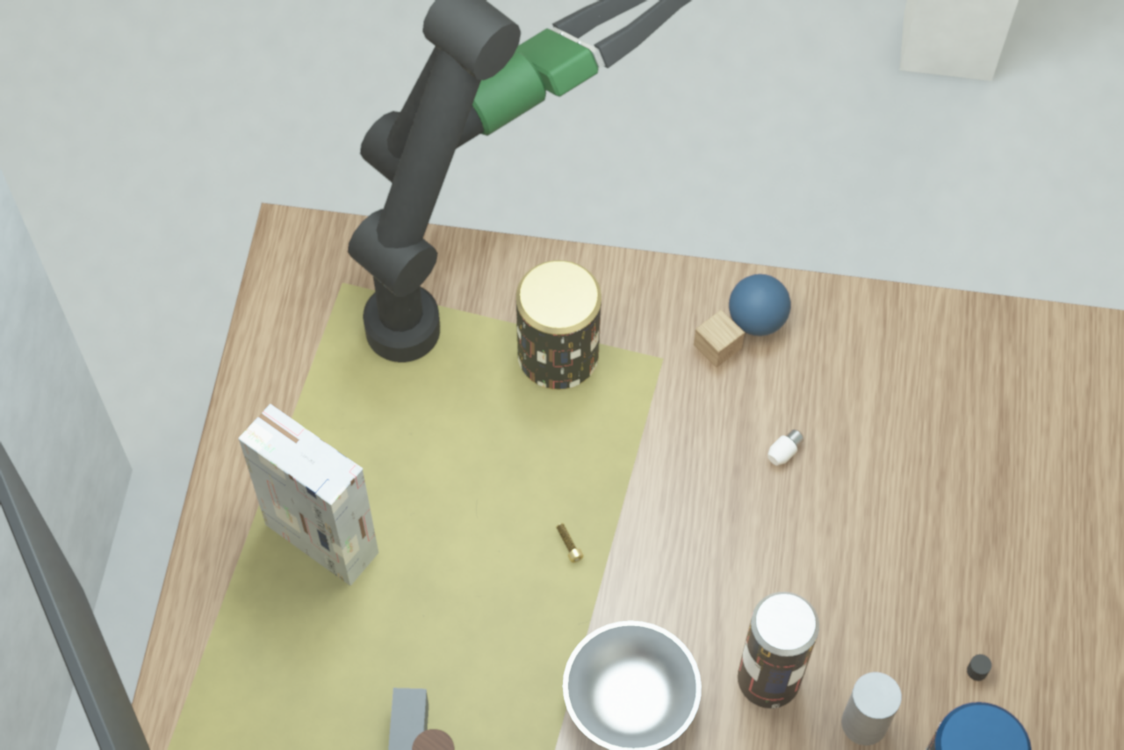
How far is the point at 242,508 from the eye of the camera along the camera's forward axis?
1691 millimetres

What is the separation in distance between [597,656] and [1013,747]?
0.346 m

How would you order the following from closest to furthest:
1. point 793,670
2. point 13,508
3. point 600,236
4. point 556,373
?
point 13,508, point 793,670, point 556,373, point 600,236

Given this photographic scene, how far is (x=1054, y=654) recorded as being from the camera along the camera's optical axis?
1632 mm

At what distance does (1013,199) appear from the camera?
2.678m

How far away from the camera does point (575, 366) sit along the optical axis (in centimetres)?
171.1

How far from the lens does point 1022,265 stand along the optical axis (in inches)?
103.43

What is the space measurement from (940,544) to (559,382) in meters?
0.362

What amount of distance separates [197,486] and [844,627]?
57.4cm

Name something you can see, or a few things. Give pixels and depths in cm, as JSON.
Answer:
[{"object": "bowl", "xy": [631, 686], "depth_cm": 161.1}, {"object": "ball", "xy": [760, 305], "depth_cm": 173.0}]

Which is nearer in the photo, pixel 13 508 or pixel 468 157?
pixel 13 508

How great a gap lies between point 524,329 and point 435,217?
1.008m

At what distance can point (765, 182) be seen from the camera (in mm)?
2689

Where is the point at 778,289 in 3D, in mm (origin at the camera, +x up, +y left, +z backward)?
(77, -194, -1738)

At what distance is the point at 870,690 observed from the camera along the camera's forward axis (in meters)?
1.542

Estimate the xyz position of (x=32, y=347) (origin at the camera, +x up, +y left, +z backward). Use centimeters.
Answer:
(2.9, 55.6, -203.6)

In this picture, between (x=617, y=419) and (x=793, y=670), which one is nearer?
(x=793, y=670)

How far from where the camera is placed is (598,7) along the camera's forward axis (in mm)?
1758
